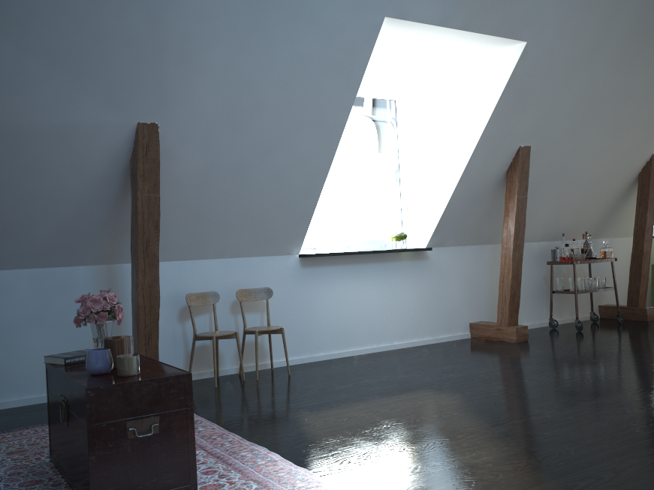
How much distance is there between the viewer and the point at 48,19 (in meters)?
3.70

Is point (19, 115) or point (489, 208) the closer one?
point (19, 115)

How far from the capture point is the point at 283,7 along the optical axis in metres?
4.28

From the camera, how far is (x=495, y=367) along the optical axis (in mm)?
5154

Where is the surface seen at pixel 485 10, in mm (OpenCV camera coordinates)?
(1195, -1772, 5021)

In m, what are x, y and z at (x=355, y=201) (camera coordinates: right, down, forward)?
(0.97, -1.48, 22.57)

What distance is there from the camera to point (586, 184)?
7.15 meters

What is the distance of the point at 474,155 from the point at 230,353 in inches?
109

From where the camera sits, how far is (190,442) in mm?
2739

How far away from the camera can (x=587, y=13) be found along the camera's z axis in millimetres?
5515

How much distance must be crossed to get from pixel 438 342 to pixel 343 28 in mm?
3356

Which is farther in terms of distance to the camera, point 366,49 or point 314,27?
point 366,49

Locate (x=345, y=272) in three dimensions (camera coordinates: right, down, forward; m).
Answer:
(0.17, 0.25, 6.09)

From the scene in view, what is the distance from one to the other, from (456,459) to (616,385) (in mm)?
1854

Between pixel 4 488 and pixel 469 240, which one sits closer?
pixel 4 488

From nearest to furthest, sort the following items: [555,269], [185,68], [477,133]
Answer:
1. [185,68]
2. [477,133]
3. [555,269]

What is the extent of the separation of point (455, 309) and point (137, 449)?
4628mm

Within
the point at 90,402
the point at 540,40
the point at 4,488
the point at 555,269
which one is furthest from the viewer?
the point at 555,269

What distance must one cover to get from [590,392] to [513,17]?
9.49ft

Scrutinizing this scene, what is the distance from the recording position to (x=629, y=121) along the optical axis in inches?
266

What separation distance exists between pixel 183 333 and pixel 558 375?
2.84 m

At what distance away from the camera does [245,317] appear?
555cm

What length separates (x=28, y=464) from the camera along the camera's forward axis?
3.24m
